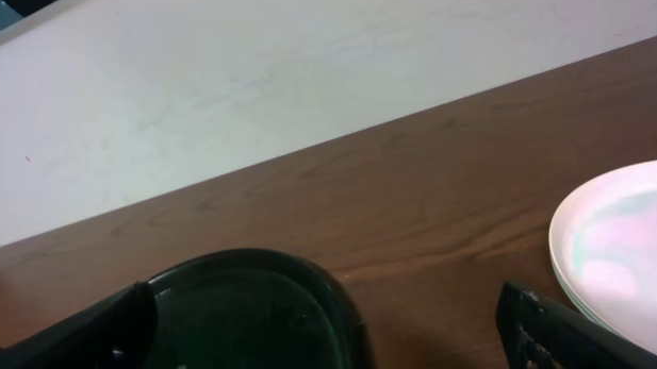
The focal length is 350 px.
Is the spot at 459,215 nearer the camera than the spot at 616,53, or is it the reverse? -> the spot at 459,215
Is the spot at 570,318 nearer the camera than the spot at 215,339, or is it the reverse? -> the spot at 570,318
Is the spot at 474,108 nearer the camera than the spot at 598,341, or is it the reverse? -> the spot at 598,341
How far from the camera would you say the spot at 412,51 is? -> approx. 52.3 cm
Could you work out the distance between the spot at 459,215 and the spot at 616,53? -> approx. 38.9 cm
